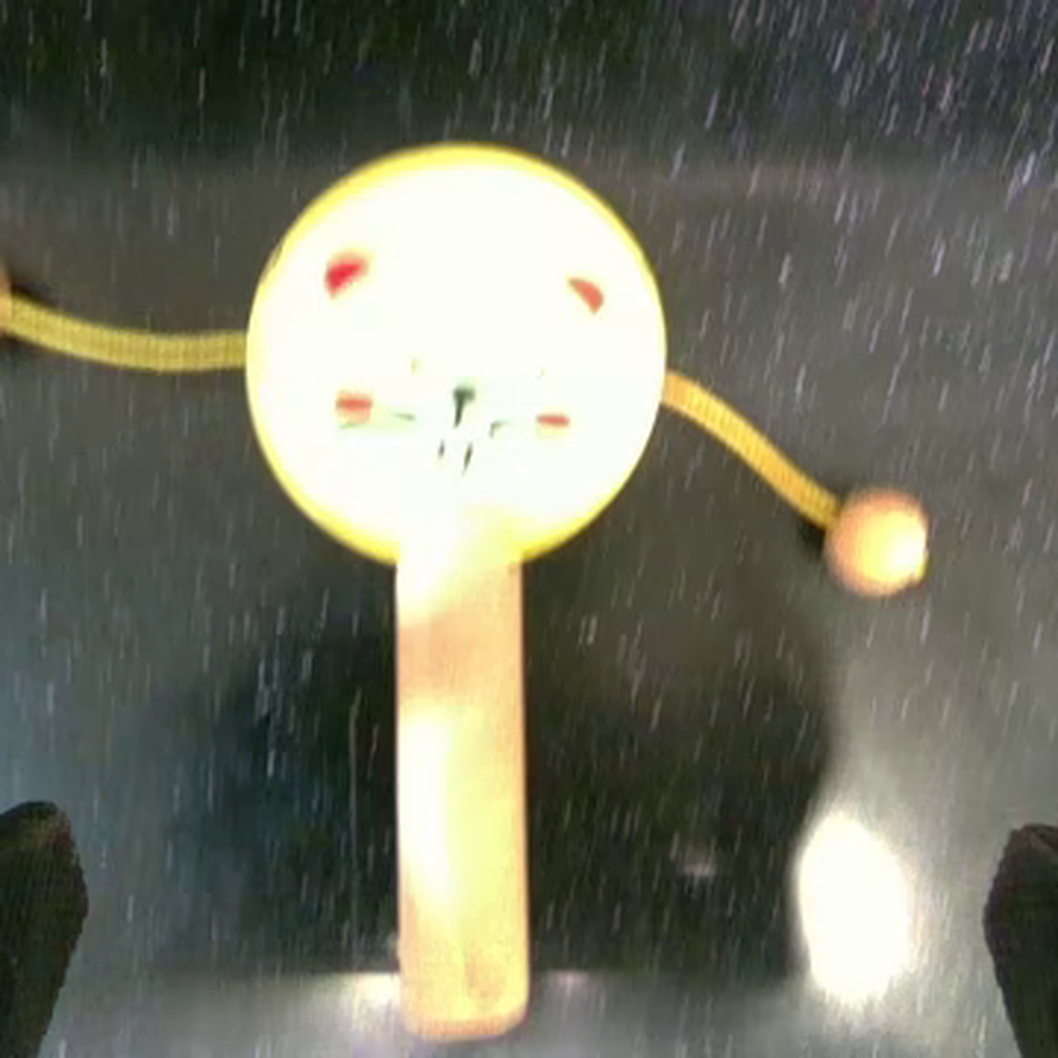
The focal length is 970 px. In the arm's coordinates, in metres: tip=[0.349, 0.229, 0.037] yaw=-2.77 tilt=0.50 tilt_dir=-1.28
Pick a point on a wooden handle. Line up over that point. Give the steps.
Wooden handle: pixel (459, 794)
Spot straight below the gripper: (534, 797)
Error right in the picture ~ -0.009 m
Error up in the picture ~ 0.000 m
Picture right, in the arm's axes = (cos(yaw), sin(yaw)) = (cos(-2.77), sin(-2.77)) = (-0.932, -0.363)
Picture up, in the arm's axes = (-sin(yaw), cos(yaw)) = (0.363, -0.932)
Move = error right * picture right + error up * picture up = -0.009 * (-0.932, -0.363) + 0.000 * (0.363, -0.932) = (0.008, 0.003) m
New position = tip + move = (0.349, 0.229) + (0.008, 0.003) = (0.357, 0.232) m
Length of the move = sqrt(0.008**2 + 0.003**2) = 0.009 m
Lined up already (within 0.02 m)? 0.009 < 0.02, so yes
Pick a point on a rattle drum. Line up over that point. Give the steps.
Rattle drum: pixel (456, 365)
Spot straight below the gripper: (534, 797)
Error right in the picture ~ -0.010 m
Error up in the picture ~ 0.051 m
Picture right, in the arm's axes = (cos(yaw), sin(yaw)) = (cos(-2.77), sin(-2.77)) = (-0.932, -0.363)
Picture up, in the arm's axes = (-sin(yaw), cos(yaw)) = (0.363, -0.932)
Move = error right * picture right + error up * picture up = -0.010 * (-0.932, -0.363) + 0.051 * (0.363, -0.932) = (0.028, -0.044) m
New position = tip + move = (0.349, 0.229) + (0.028, -0.044) = (0.377, 0.185) m
Length of the move = sqrt(0.028**2 + (-0.044)**2) = 0.052 m
Lined up already (within 0.02 m)? 0.052 >= 0.02, so no
